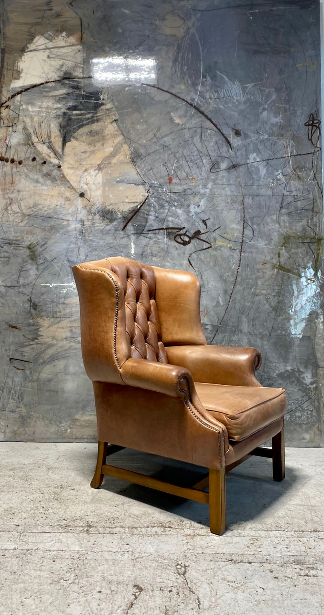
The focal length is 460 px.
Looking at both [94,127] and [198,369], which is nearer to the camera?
[198,369]

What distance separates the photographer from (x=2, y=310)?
3.10 metres

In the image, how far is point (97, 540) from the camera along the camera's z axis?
5.79 feet

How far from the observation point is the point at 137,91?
3074mm

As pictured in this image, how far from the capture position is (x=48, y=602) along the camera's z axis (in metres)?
1.40

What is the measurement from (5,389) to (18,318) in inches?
19.3

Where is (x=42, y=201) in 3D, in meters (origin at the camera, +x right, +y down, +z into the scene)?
(-0.81, -0.71, 3.09)

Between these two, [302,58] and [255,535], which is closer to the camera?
[255,535]

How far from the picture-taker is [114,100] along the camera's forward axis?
3078 millimetres

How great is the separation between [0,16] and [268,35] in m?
1.82

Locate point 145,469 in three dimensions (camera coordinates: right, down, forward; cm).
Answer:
(-9, 90, 253)

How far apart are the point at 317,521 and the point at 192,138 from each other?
2365mm

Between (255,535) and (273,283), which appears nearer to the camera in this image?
(255,535)

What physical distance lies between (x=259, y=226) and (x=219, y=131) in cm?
68

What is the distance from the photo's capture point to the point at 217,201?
304 centimetres

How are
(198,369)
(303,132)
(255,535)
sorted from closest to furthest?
1. (255,535)
2. (198,369)
3. (303,132)

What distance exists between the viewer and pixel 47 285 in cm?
308

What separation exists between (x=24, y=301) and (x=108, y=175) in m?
1.02

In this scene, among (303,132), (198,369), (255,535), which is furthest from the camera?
(303,132)

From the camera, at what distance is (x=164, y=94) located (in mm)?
3064

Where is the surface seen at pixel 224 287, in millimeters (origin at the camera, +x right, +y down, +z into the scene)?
(411, -131, 3027)

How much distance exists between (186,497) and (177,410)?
0.37m

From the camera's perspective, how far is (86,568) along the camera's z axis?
5.17 ft
